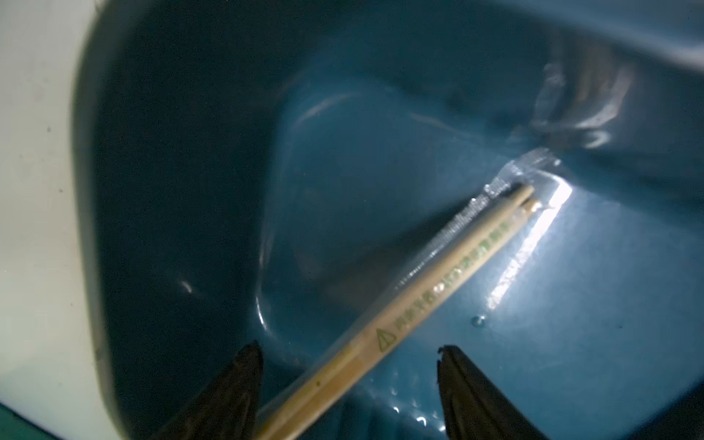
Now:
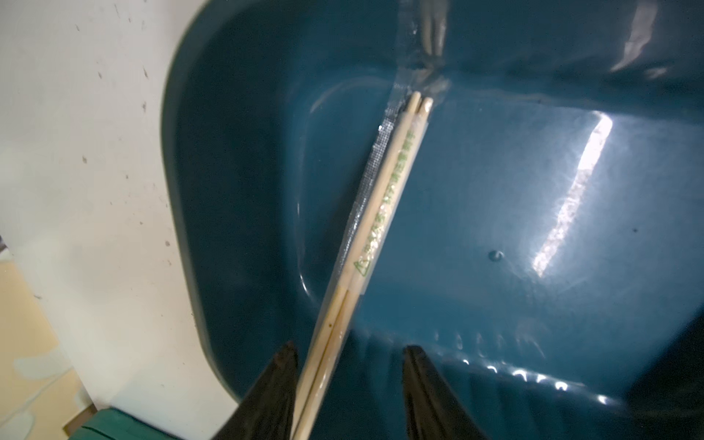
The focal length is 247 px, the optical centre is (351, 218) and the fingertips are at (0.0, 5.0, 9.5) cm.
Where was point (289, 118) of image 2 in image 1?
[279, 120]
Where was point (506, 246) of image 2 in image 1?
[490, 315]
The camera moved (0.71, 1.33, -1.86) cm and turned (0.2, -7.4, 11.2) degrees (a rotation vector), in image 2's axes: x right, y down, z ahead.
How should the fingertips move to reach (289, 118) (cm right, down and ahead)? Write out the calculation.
Same point in image 1: (279, 120)
Lens distortion: small, but non-square pixels can throw off triangulation
Depth ≈ 11.5 cm
Right of the camera ≈ -2.9 cm
Down from the camera ≈ -4.4 cm
Offset = (right, down, depth) − fingertips = (-2.9, -4.4, 11.5) − (0.0, 5.0, 9.5) = (-2.9, -9.4, 2.0) cm
Is that point where the fingertips would close? no
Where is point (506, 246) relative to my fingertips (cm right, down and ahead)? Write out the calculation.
Same point in image 1: (490, 315)
Lens distortion: small
Without the rotation = (490, 315) rotated by (-0.2, 7.4, -11.2) degrees = (554, 290)
Shift in x = 554 − 506 = 48 px
Pixels from centre = 554 − 351 = 203 px
Depth = (focal length × move right − pixels from centre × move ahead) ÷ shift = (247 × 0.71 − 203 × (-1.86)) ÷ 48 = (175.37 − (-377.58)) ÷ 48 = 552.95 ÷ 48 = 11.5 cm
Right of the camera = (x − centre x) × depth ÷ focal length = (506 − 351) × 11.5 ÷ 247 = 7.2 cm
Down from the camera = (y − centre y) × depth ÷ focal length = (246 − 218) × 11.5 ÷ 247 = 1.3 cm
Offset = (right, down, depth) − fingertips = (7.2, 1.3, 11.5) − (0.0, 5.0, 9.5) = (7.2, -3.7, 2.0) cm
Is that point where the fingertips would close? no
